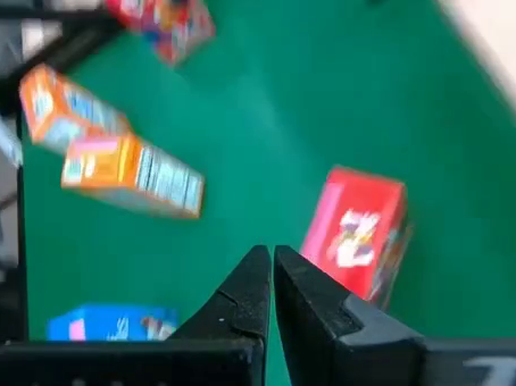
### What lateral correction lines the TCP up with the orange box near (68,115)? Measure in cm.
Left: 18.8 cm

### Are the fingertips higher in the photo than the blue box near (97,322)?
Yes

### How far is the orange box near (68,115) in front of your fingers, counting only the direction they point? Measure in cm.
28.6 cm

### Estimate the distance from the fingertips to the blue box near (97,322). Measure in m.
0.223 m

